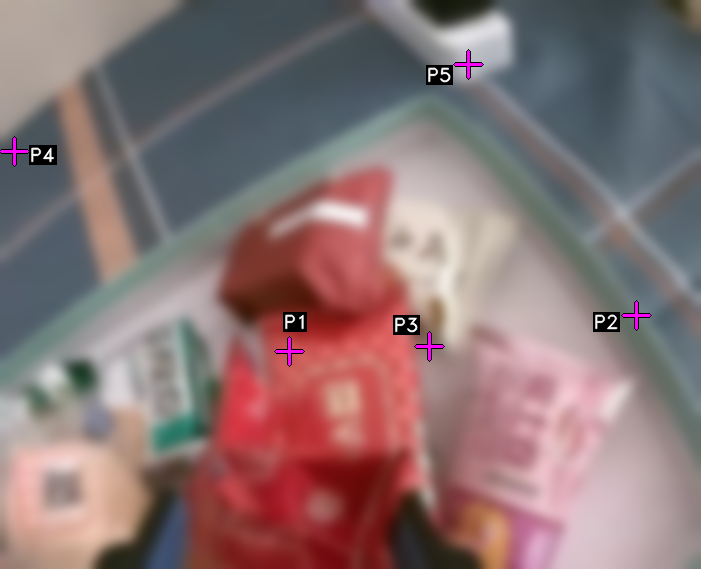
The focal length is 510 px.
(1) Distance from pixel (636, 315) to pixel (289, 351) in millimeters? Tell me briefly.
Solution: The distance separating pixel (289, 351) and pixel (636, 315) is roughly 133 mm.
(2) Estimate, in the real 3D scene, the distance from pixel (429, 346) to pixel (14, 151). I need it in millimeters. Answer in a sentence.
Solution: Measured point to point, pixel (429, 346) and pixel (14, 151) are 398 mm apart.
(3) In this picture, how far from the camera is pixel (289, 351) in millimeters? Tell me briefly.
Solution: The camera depth at pixel (289, 351) is 184 mm.
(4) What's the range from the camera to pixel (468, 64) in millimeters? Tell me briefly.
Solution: Measured from the camera, pixel (468, 64) is 269 mm away.
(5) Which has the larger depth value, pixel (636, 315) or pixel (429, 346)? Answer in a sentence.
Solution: Ranking pixel (636, 315) and pixel (429, 346) by depth, the farther comes out as pixel (429, 346).
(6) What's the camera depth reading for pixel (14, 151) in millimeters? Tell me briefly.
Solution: The picture puts pixel (14, 151) at a depth of 371 mm.
